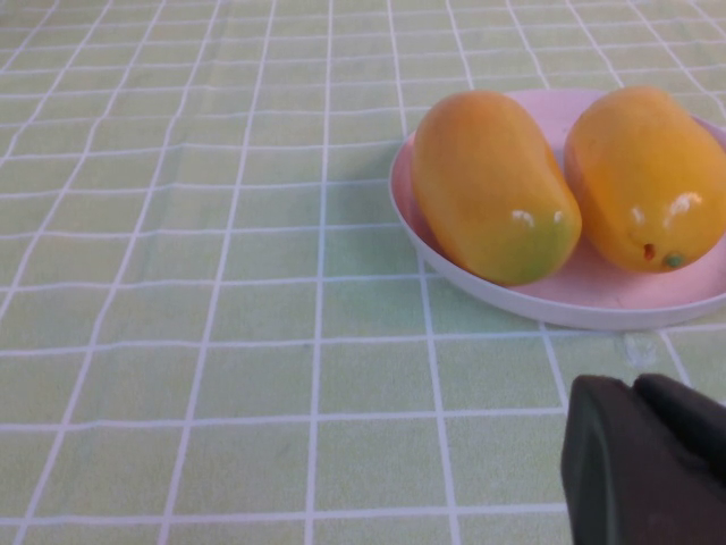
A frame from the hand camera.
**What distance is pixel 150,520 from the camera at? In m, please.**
approximately 0.235m

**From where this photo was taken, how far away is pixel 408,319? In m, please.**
approximately 0.298m

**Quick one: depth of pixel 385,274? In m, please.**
approximately 0.321m

